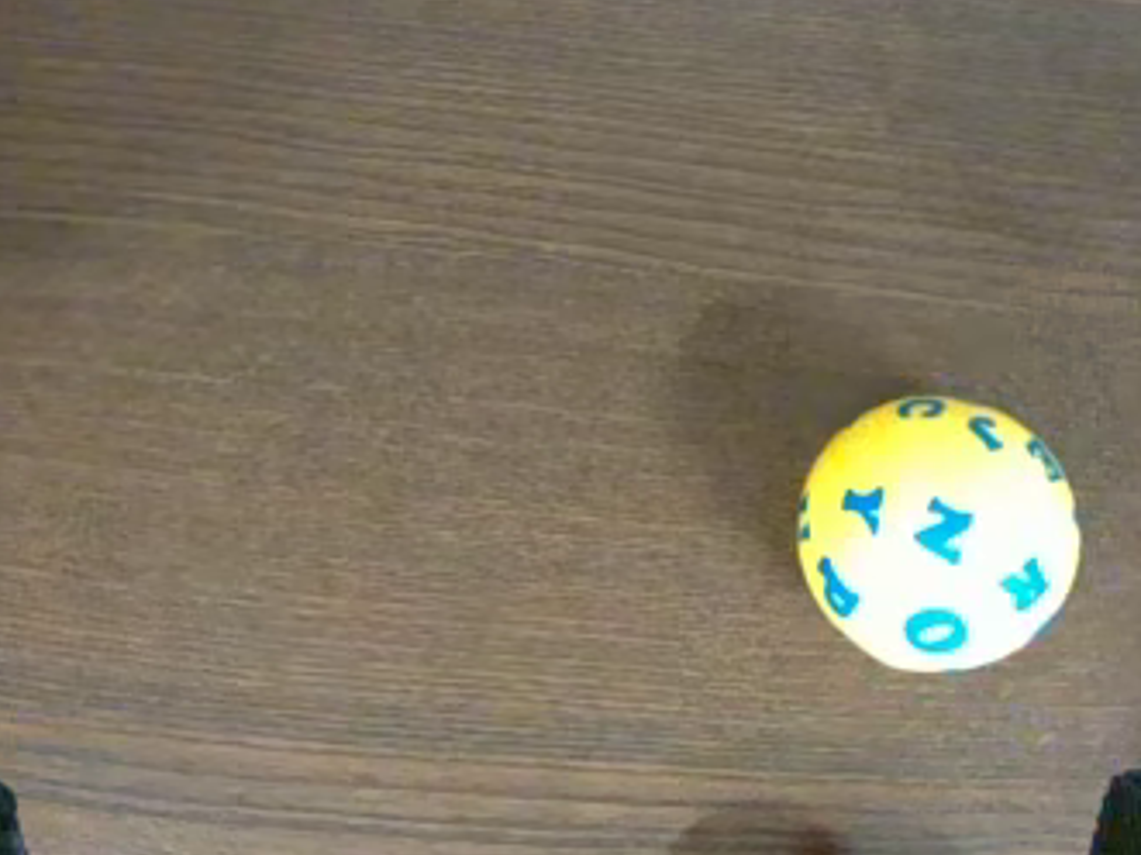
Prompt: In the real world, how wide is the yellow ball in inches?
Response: Approx. 2.4 in.

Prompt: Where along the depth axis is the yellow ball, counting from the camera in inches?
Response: Approx. 9.6 in.

